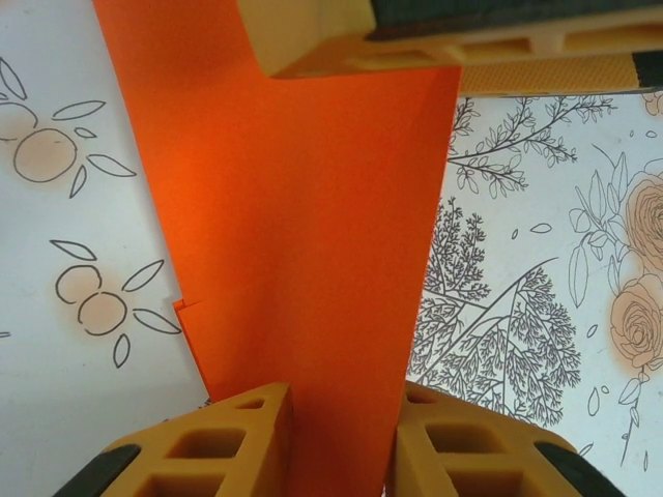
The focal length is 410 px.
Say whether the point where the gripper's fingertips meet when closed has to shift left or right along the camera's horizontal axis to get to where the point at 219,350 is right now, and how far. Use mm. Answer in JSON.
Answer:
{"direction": "left", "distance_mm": 26}

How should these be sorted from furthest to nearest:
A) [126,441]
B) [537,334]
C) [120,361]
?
1. [537,334]
2. [120,361]
3. [126,441]

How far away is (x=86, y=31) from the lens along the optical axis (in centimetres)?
9.6

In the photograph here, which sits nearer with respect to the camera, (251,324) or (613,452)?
(251,324)

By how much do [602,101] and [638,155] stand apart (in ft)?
0.081

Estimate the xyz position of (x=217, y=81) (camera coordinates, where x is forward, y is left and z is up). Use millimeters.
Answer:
(96, 26, 40)

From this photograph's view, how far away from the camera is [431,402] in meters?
0.079

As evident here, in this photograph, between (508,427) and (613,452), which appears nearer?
(508,427)

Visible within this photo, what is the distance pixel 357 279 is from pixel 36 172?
0.073 meters

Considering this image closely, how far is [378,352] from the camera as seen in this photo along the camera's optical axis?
0.246 ft

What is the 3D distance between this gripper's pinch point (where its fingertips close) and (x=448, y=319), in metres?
0.042

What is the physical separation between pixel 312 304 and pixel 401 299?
2.1 centimetres

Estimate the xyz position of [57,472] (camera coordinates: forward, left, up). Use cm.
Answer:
(8.1, 5.4, -4.5)

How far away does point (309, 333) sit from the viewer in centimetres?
8.6

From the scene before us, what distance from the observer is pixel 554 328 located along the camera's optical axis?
127 mm

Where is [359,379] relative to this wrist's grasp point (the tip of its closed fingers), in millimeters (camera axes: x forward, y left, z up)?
(-16, -4, 10)

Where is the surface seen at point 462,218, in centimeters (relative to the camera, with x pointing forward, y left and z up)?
(12.2, -4.1, 0.9)

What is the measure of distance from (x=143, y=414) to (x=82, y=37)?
0.088m

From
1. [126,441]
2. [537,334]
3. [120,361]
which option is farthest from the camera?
[537,334]

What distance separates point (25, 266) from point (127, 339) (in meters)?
0.026

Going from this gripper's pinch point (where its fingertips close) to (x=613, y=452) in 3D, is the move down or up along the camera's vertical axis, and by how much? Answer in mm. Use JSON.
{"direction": "down", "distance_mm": 29}

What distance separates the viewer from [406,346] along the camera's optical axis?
0.072 meters

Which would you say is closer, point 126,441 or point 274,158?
point 126,441

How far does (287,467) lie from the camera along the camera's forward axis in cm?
8.9

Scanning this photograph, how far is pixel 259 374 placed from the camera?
0.301ft

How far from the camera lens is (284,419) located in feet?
0.268

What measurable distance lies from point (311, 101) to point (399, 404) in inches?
2.57
